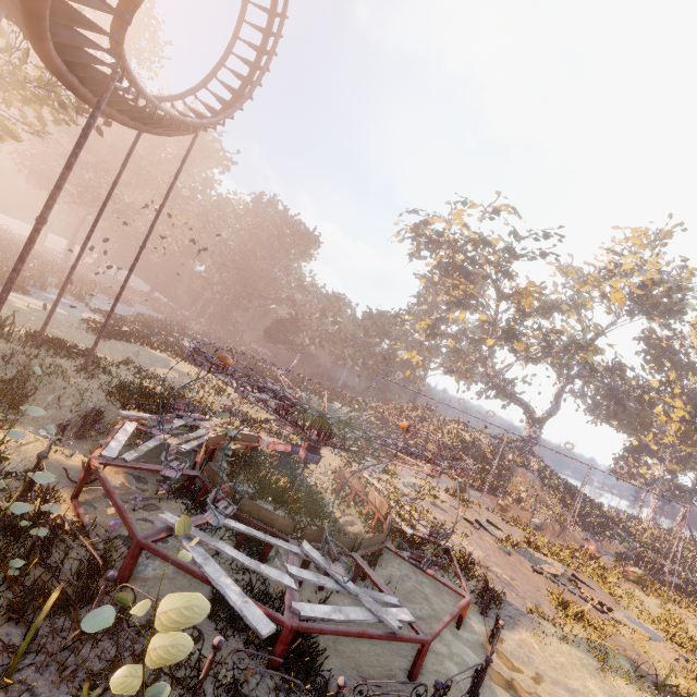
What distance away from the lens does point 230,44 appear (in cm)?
1761

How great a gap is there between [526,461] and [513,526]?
15344mm

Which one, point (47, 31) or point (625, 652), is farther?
point (625, 652)

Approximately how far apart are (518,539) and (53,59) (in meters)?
26.7

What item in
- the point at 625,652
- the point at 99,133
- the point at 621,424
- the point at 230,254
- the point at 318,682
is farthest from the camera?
the point at 230,254

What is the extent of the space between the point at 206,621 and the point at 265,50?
23.5 meters

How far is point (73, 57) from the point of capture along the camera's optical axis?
7457 millimetres

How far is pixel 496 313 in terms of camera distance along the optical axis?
40594 mm

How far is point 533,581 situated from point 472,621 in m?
7.69

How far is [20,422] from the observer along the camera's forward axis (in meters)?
10.9

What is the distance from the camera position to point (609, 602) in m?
17.3

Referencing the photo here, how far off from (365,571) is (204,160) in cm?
7312

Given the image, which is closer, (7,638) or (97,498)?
(7,638)

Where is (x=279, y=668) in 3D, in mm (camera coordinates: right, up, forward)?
(-1188, -5492, 5988)

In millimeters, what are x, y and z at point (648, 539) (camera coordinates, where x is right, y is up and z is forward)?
(35056, -22332, 40719)

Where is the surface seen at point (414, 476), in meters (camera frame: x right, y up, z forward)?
(5.02, -9.75, 26.56)

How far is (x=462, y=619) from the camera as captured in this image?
31.4 feet

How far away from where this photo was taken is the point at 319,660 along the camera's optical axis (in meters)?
6.79

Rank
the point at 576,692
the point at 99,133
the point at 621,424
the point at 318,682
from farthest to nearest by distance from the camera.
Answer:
the point at 621,424
the point at 99,133
the point at 576,692
the point at 318,682

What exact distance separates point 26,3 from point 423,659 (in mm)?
13597

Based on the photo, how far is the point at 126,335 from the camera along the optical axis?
2472cm

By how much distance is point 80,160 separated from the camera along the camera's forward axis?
45.8 meters

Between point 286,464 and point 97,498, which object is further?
point 286,464
